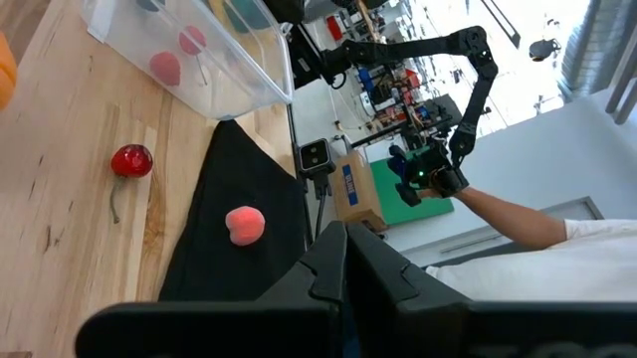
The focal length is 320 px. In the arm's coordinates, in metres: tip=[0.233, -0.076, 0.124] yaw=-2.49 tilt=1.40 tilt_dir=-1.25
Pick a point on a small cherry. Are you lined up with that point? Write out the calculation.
Small cherry: pixel (131, 160)
Spot straight below the gripper: (81, 329)
Gap right in the image ≈ -0.032 m, after correcting for the viewing angle (in raw pixels, the point is right of the landing spot)
Gap up in the image ≈ 0.090 m
Image right, in the arm's axes = (cos(yaw), sin(yaw)) = (cos(-2.49), sin(-2.49)) = (-0.795, -0.606)
Image up, in the arm's axes = (-sin(yaw), cos(yaw)) = (0.606, -0.795)
Move = gap right × image right + gap up × image up = -0.032 × (-0.795, -0.606) + 0.090 × (0.606, -0.795) = (0.080, -0.052) m
New position = tip + move = (0.233, -0.076) + (0.080, -0.052) = (0.313, -0.128) m
Distance to move = √(0.080² + (-0.052)²) = 0.095 m
Lined up (within 0.02 m)? 0.095 ≥ 0.02, so no
